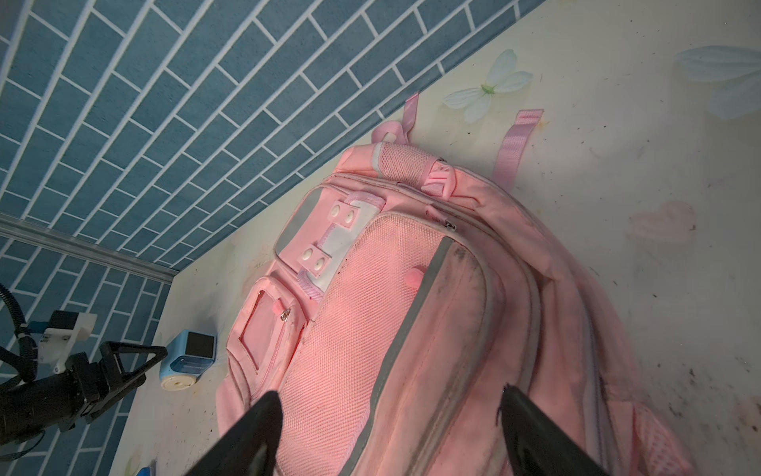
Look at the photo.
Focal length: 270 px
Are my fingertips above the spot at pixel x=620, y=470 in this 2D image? yes
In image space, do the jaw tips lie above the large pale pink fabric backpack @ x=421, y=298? no
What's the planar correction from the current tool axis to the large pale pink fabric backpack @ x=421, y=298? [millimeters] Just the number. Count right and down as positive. (25, 27)
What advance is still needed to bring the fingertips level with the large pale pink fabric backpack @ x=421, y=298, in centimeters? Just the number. 9.2
